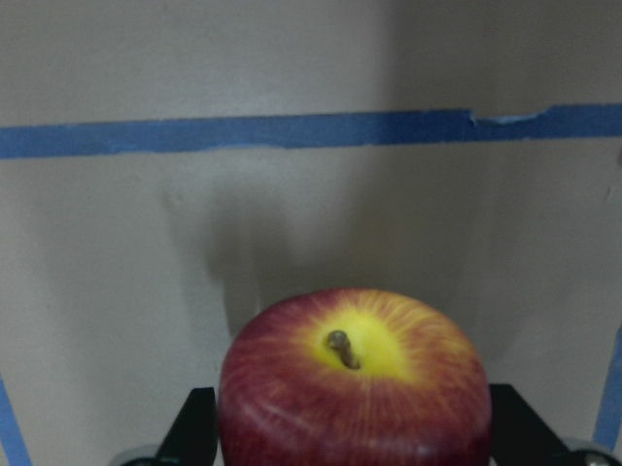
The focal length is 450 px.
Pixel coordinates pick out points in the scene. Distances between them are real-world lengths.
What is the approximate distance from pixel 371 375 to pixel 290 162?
0.230 ft

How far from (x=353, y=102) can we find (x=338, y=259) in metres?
0.05

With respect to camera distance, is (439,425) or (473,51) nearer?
(439,425)

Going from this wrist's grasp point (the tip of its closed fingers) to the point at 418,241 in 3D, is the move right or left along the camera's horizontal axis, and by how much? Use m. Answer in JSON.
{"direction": "right", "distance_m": 0.023}

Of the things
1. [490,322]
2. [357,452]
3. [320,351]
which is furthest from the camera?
[490,322]

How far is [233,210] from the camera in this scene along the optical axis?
0.15 meters

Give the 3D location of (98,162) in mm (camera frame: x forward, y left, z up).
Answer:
(146, 70, 23)

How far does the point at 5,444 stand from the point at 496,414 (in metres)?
0.20

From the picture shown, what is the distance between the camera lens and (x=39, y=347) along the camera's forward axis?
0.565 feet

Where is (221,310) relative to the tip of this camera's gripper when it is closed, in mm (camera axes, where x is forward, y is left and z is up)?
(5, 46, 30)

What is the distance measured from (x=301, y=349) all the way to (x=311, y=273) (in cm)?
4.2

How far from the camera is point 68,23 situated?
13.1 centimetres

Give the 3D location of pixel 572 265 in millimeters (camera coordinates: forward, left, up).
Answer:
(157, -90, -11)

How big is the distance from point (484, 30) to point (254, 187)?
0.08 metres

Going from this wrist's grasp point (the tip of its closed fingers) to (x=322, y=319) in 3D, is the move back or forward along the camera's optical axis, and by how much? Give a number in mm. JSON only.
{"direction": "back", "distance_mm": 30}

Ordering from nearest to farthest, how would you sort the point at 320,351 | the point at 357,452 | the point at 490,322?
the point at 357,452
the point at 320,351
the point at 490,322

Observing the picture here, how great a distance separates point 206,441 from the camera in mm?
133

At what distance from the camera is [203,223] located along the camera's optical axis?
15.3 cm

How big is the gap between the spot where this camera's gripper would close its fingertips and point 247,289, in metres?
0.05

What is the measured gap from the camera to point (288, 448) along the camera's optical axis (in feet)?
0.34

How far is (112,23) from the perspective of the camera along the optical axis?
13.1 centimetres

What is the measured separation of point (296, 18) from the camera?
130mm

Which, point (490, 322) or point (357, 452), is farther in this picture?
point (490, 322)

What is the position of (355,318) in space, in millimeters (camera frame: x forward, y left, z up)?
(130, -12, -24)

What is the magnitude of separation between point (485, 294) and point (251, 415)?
0.10 metres

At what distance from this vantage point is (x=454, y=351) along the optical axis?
0.12 m
